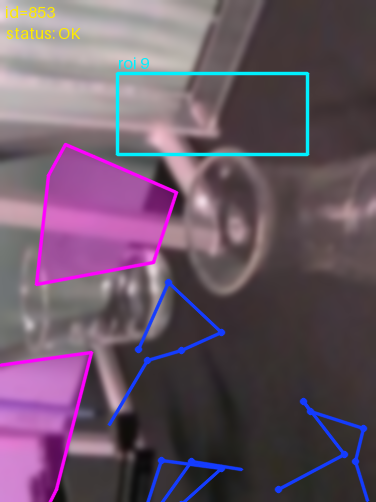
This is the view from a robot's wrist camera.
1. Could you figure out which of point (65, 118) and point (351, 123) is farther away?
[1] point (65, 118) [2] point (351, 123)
[1]
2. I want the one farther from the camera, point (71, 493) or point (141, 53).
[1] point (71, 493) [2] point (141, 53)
[1]
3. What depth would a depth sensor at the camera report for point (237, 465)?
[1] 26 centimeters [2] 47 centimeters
[2]
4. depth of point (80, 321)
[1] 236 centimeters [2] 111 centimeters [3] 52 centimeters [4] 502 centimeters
[3]
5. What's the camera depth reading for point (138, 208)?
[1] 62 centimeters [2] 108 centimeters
[1]
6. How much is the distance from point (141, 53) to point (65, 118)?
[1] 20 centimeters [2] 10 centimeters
[2]
